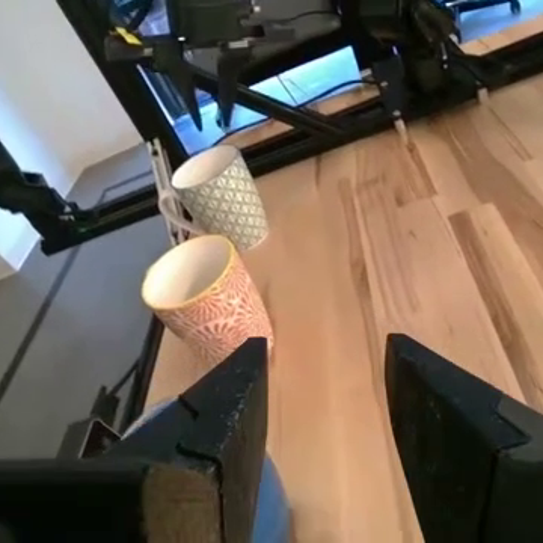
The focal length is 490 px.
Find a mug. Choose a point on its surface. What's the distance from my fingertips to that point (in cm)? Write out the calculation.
Where the fingertips would meet: at (328, 356), depth ≈ 10.9 cm
Mug: at (213, 293), depth ≈ 37.3 cm
Ahead = object depth - fingertip depth = 37.3 - 10.9 = 26.4 cm
Right of the fingertips ≈ -6.2 cm
Down from the fingertips ≈ -0.3 cm
Distance = sqrt(ahead^2 + right^2 + down^2) = sqrt(26.4^2 + (-6.2)^2 + (-0.3)^2) = 27.1 cm
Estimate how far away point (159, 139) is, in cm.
67.3
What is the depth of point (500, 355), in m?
0.35
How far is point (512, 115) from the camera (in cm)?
56.4
